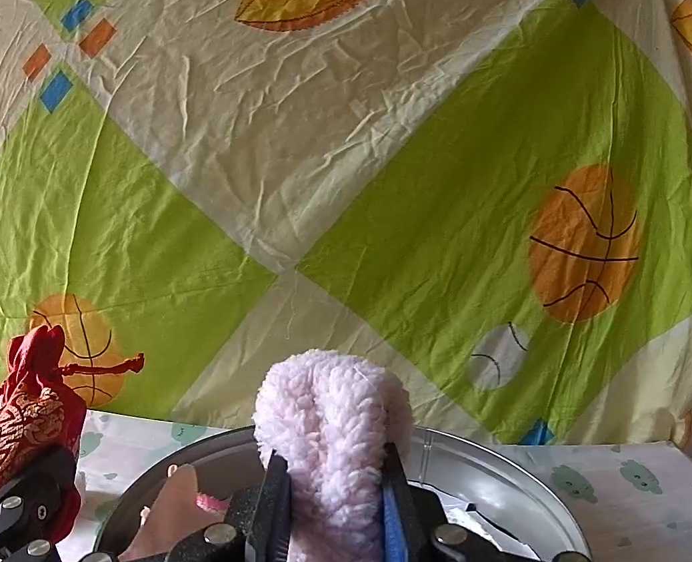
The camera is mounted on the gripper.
Can you see whether the spot at pixel [421, 545] or the round metal tub at [525, 477] is farther from the camera?
The round metal tub at [525, 477]
Can you see whether the spot at pixel [17, 433] or the spot at pixel [520, 360] is farther from the camera?
The spot at pixel [520, 360]
Can you see whether the spot at pixel [513, 463] or the spot at pixel [331, 282] is farther from the camera?
The spot at pixel [331, 282]
How far does the spot at pixel [520, 360] sit from the round metal tub at [525, 477]? Roughly is fine.
167 mm
distance camera the spot at pixel [177, 446]
Roughly is fine.
361 mm
Estimate the camera's range to the spot at pixel [527, 98]. Roughly is fine.
343 mm
